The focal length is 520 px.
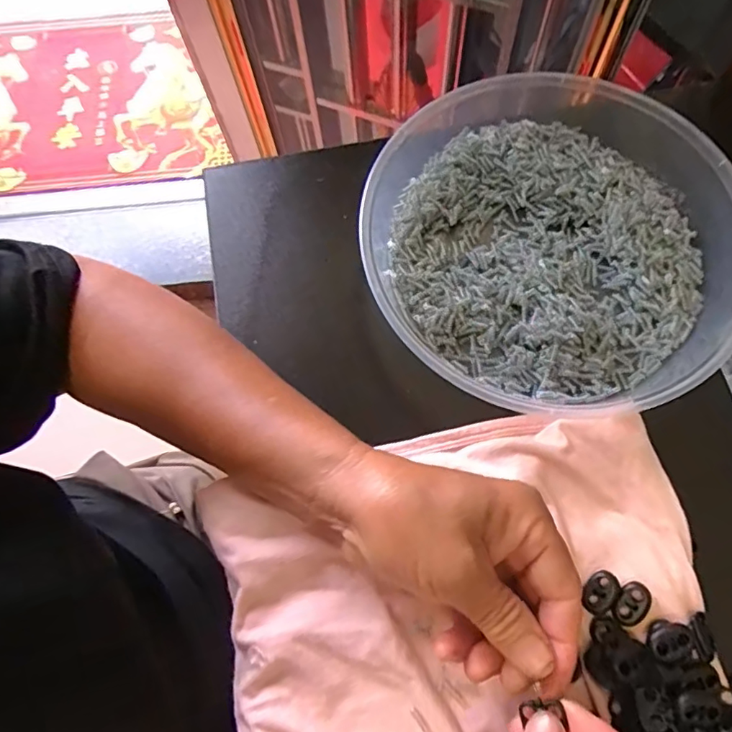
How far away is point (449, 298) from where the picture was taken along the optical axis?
31.5 cm

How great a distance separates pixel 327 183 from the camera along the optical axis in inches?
14.38

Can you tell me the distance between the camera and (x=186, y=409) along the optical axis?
0.843 ft

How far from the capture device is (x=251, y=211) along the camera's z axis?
1.176ft

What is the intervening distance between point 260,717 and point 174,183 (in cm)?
135.0

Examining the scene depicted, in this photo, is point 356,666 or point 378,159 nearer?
point 356,666

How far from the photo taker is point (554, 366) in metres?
0.300

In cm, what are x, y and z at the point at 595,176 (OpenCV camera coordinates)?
(15.1, -12.4, 33.0)

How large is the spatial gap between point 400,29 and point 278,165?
234 millimetres

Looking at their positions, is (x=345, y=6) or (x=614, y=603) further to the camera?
(x=345, y=6)

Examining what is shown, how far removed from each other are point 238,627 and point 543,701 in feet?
0.499

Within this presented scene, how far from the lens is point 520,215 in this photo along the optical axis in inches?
13.45

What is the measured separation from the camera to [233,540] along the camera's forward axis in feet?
0.922

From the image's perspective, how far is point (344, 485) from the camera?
22.7 cm

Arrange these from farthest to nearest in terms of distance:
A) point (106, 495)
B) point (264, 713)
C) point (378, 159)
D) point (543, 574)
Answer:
point (106, 495)
point (378, 159)
point (264, 713)
point (543, 574)

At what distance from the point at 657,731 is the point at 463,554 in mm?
135

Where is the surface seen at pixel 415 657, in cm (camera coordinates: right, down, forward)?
(2.5, 14.2, 25.8)

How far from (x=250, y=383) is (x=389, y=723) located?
0.581ft

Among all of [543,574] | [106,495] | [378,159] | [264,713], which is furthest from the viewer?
[106,495]

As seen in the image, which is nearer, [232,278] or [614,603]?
[614,603]

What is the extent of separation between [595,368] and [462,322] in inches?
3.26

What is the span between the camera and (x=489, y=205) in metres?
0.343

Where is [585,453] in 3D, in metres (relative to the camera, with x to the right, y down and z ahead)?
(0.121, 0.047, 0.281)
